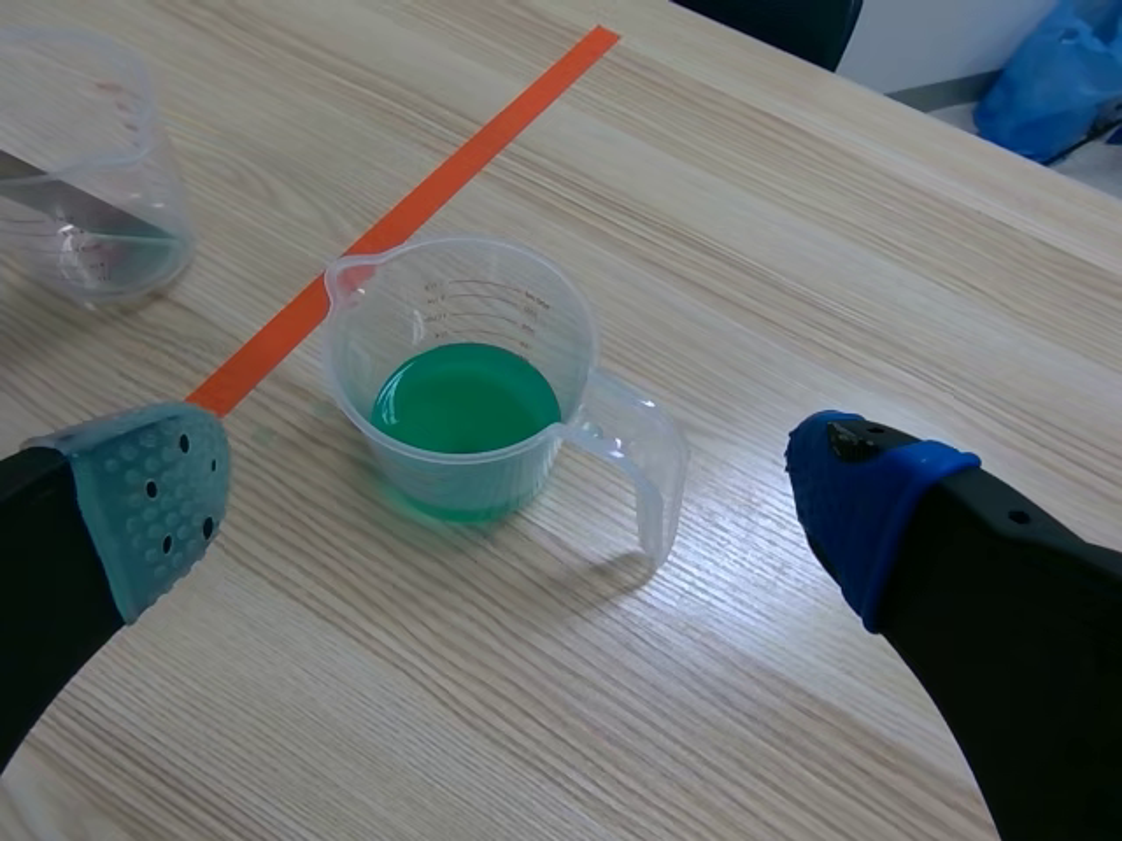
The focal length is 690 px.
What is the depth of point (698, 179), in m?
0.411
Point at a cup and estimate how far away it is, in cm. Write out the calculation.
Location: (423, 296)
Opposite edges: (476, 519), (532, 255)
Span in the image = √((532 - 476)² + (519 - 255)²) = 270 px
Physical span ≈ 10.6 cm
Depth = focal length · physical span / span in the image = 690 · 10.6 / 270 = 27.1 cm
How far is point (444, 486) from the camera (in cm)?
24.0
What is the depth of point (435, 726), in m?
0.252
